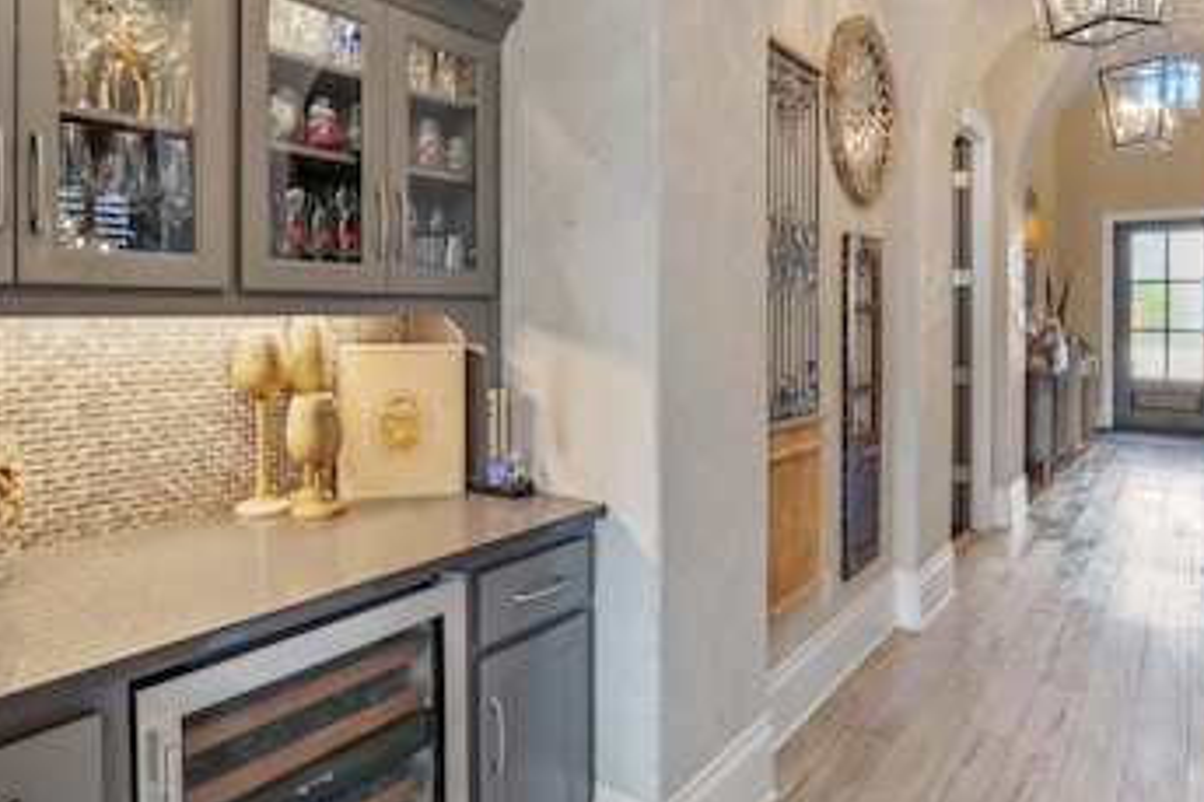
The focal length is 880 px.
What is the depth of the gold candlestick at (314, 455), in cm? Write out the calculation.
Endpoints: (311, 392), (318, 519)
Physical size ≈ 27.7 cm
Size in pixels = sqrt((318 - 311)^2 + (519 - 392)^2) = 127 px
Depth = focal length * physical size / size in pixels = 880 * 27.7 / 127 = 191.9 cm
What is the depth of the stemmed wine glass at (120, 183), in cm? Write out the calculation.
Endpoints: (123, 130), (118, 250)
Physical size ≈ 19.6 cm
Size in pixels = sqrt((123 - 118)^2 + (250 - 130)^2) = 120 px
Depth = focal length * physical size / size in pixels = 880 * 19.6 / 120 = 143.7 cm
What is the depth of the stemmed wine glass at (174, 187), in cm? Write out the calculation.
Endpoints: (175, 135), (179, 252)
Physical size ≈ 19.9 cm
Size in pixels = sqrt((179 - 175)^2 + (252 - 135)^2) = 117 px
Depth = focal length * physical size / size in pixels = 880 * 19.9 / 117 = 149.7 cm
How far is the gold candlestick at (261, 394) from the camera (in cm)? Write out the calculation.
Endpoints: (255, 328), (263, 517)
Physical size ≈ 40.2 cm
Size in pixels = sqrt((263 - 255)^2 + (517 - 328)^2) = 189 px
Depth = focal length * physical size / size in pixels = 880 * 40.2 / 189 = 187.2 cm
